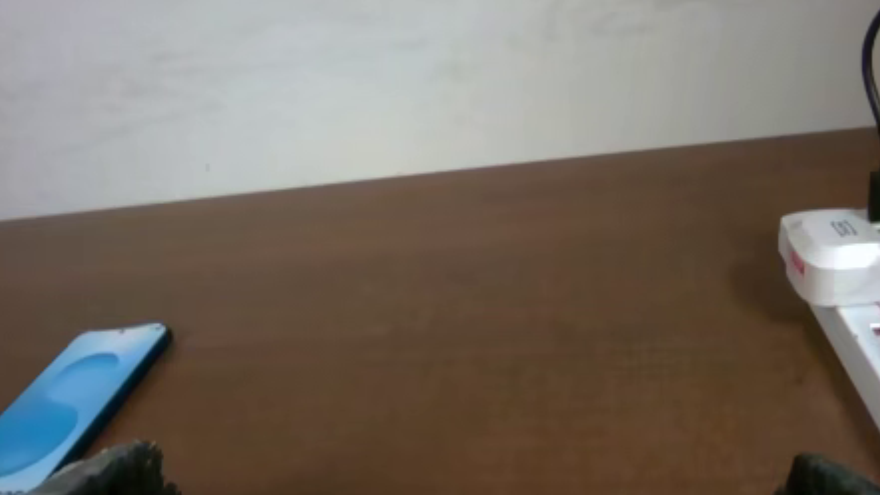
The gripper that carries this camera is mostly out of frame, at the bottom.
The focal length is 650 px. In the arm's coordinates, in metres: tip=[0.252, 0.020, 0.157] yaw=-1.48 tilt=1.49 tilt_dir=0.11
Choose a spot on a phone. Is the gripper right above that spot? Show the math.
Phone: at (50, 424)
Where the gripper would land: below the image
Gap right in the image: about -0.281 m
Gap up in the image: about 0.208 m
Image right, in the arm's axes = (cos(yaw), sin(yaw)) = (cos(-1.48), sin(-1.48)) = (0.091, -0.996)
Image up, in the arm's axes = (-sin(yaw), cos(yaw)) = (0.996, 0.091)
Move = gap right * image right + gap up * image up = -0.281 * (0.091, -0.996) + 0.208 * (0.996, 0.091) = (0.182, 0.299) m
Goal = tip + move = (0.252, 0.020) + (0.182, 0.299) = (0.434, 0.319) m
Length of the move = sqrt(0.182^2 + 0.299^2) = 0.350 m
Lined up (within 0.02 m)? 0.350 >= 0.02, so no
